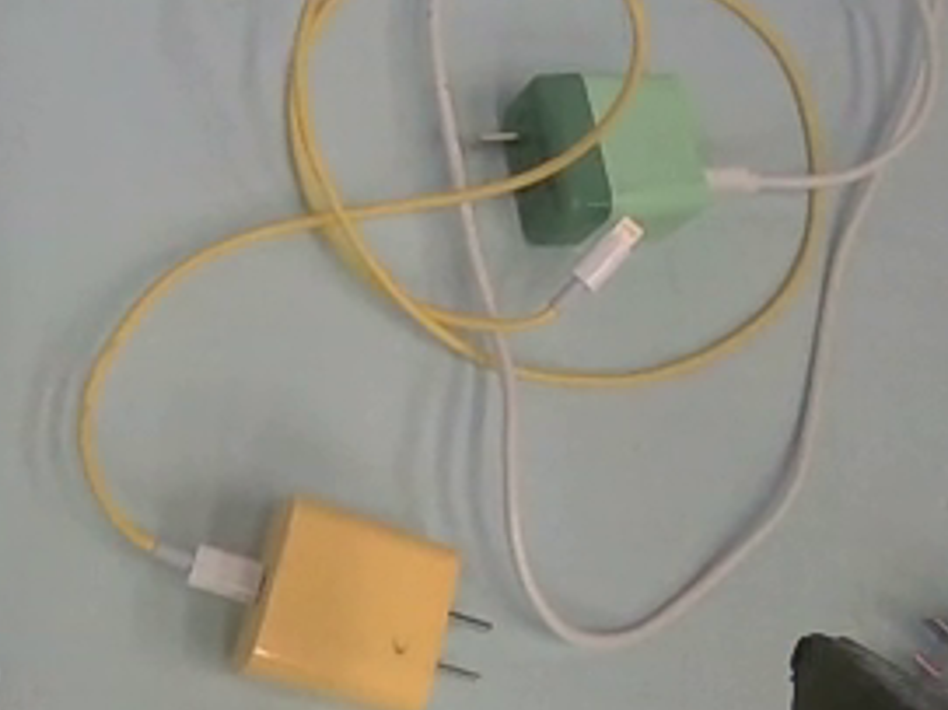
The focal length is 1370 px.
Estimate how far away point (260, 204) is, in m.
0.348
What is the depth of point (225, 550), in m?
0.327
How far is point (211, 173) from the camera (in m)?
0.345
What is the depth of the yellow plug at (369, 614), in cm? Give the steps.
Real size ≈ 4.3 cm
Edges: (265, 583), (446, 637)
Size in pixels = √((446 - 265)² + (637 - 583)²) = 189 px
Distance from the camera = focal length × real size / size in pixels = 1370 × 4.3 / 189 = 31.2 cm
